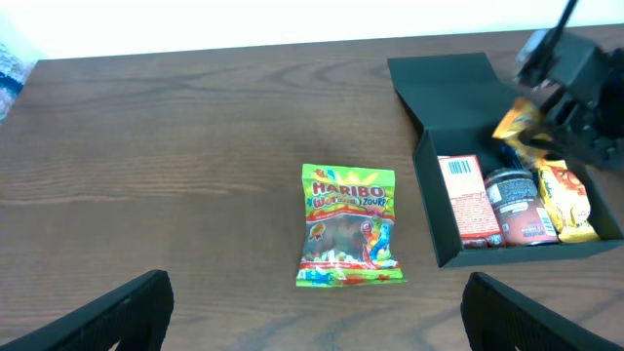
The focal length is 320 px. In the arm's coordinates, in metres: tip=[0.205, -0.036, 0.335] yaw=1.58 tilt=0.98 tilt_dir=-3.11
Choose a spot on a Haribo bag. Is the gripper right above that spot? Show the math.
Haribo bag: pixel (347, 258)
Spot straight below the gripper: (319, 342)
Gap right in the picture ≈ 0.036 m
Gap up in the picture ≈ 0.098 m
Picture right, in the arm's axes = (cos(yaw), sin(yaw)) = (cos(1.58), sin(1.58)) = (-0.009, 1.000)
Picture up, in the arm's axes = (-sin(yaw), cos(yaw)) = (-1.000, -0.009)
Move = gap right × picture right + gap up × picture up = 0.036 × (-0.009, 1.000) + 0.098 × (-1.000, -0.009) = (-0.098, 0.035) m
Target = tip + move = (0.205, -0.036) + (-0.098, 0.035) = (0.107, -0.001) m
Distance to move = √((-0.098)² + 0.035²) = 0.104 m
Lined up (within 0.02 m)? 0.104 ≥ 0.02, so no
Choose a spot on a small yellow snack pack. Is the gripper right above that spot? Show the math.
Small yellow snack pack: pixel (562, 189)
Spot straight below the gripper: (319, 342)
Gap right in the picture ≈ 0.310 m
Gap up in the picture ≈ 0.172 m
Picture right, in the arm's axes = (cos(yaw), sin(yaw)) = (cos(1.58), sin(1.58)) = (-0.009, 1.000)
Picture up, in the arm's axes = (-sin(yaw), cos(yaw)) = (-1.000, -0.009)
Move = gap right × picture right + gap up × picture up = 0.310 × (-0.009, 1.000) + 0.172 × (-1.000, -0.009) = (-0.175, 0.308) m
Target = tip + move = (0.205, -0.036) + (-0.175, 0.308) = (0.030, 0.272) m
Distance to move = √((-0.175)² + 0.308²) = 0.354 m
Lined up (within 0.02 m)? 0.354 ≥ 0.02, so no
